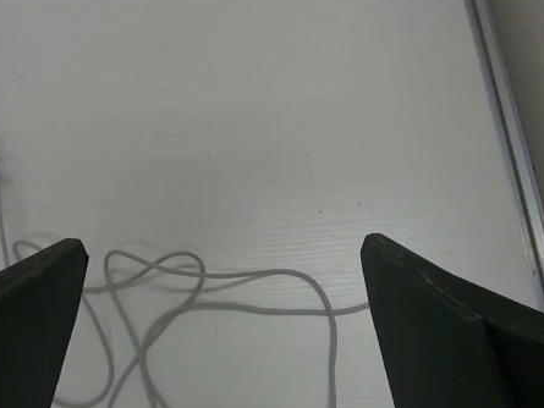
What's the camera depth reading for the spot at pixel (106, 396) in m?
0.414
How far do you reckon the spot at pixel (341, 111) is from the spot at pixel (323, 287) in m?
0.179
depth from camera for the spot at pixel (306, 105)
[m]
0.498
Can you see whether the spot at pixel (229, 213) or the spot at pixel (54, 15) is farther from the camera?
spot at pixel (54, 15)
